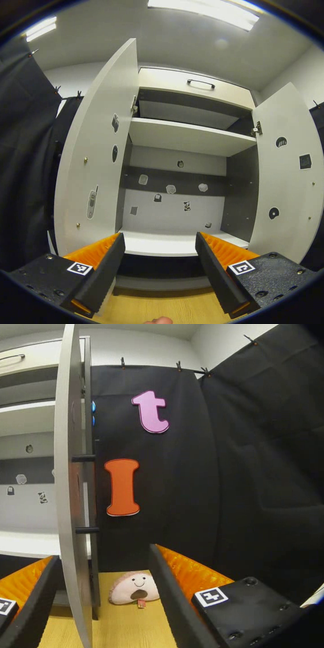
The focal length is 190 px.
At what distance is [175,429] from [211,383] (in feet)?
1.583

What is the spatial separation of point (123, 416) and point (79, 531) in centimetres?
85.2

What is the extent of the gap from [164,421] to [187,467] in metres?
0.303

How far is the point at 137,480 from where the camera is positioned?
92.0 cm

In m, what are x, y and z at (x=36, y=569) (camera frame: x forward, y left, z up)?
(0.098, 0.084, -0.073)

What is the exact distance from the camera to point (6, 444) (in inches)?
22.51

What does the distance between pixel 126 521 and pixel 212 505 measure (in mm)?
481

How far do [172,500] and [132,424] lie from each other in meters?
0.493

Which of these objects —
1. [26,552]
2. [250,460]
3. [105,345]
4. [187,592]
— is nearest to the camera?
[187,592]

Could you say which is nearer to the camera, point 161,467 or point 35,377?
point 35,377

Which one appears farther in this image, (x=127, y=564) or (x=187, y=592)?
(x=127, y=564)

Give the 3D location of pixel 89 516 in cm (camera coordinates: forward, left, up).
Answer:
(40.7, 16.8, -8.4)

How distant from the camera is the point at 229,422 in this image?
964 millimetres

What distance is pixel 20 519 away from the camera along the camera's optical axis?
60.4 centimetres

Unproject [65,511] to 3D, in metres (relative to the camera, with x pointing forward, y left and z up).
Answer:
(0.171, 0.099, -0.033)

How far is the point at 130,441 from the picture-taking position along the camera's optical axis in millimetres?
906

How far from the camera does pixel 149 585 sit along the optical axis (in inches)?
24.96

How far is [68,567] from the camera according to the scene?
0.568 ft

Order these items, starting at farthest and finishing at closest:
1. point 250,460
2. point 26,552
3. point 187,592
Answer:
1. point 250,460
2. point 26,552
3. point 187,592

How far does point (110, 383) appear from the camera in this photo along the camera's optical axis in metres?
0.880

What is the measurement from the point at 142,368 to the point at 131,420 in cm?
45.3

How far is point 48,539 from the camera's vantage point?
0.521 metres
